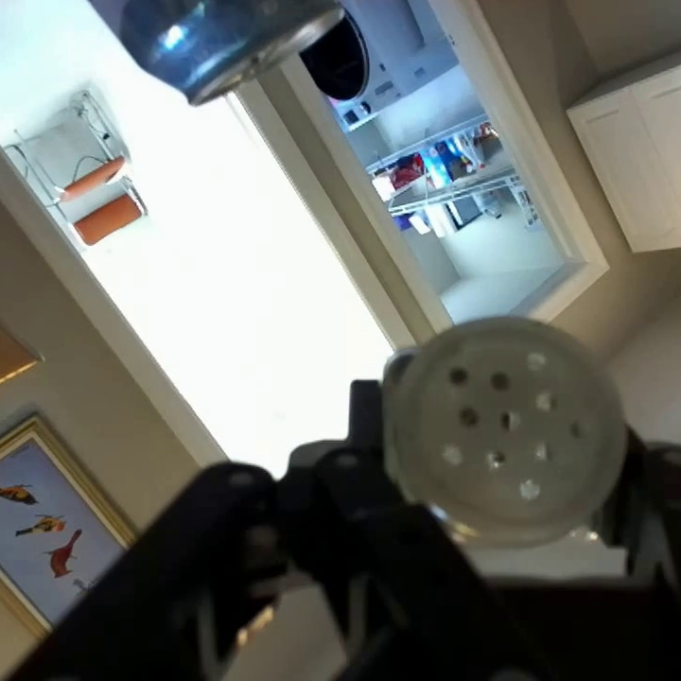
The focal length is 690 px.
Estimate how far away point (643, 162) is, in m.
2.909
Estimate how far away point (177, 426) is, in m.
2.201
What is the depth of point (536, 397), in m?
0.141
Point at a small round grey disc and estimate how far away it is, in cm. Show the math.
Location: (503, 414)
Edge pixels: (385, 434), (625, 428)
Span in pixels = sqrt((625 - 385)^2 + (434 - 428)^2) = 240 px
True span: about 4.8 cm
Distance from the camera = focal length * true span / span in pixels = 690 * 4.8 / 240 = 13.8 cm
